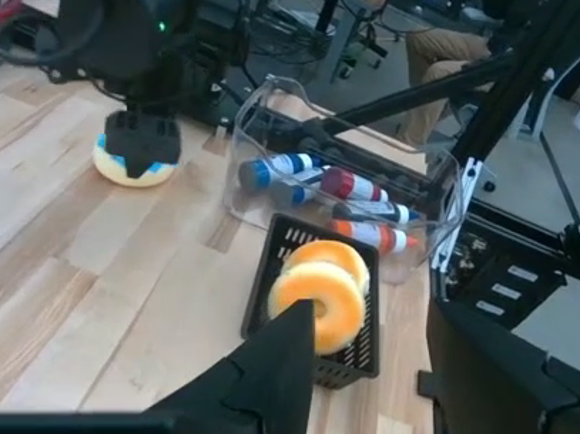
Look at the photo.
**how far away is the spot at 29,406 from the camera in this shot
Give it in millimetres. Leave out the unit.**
317

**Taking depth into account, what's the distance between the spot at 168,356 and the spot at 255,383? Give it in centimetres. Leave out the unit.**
33.2

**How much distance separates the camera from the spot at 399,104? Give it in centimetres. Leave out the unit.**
57.6

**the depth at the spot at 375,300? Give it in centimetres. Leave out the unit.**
40.7

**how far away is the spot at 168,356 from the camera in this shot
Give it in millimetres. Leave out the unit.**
372

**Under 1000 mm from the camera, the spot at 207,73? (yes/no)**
yes

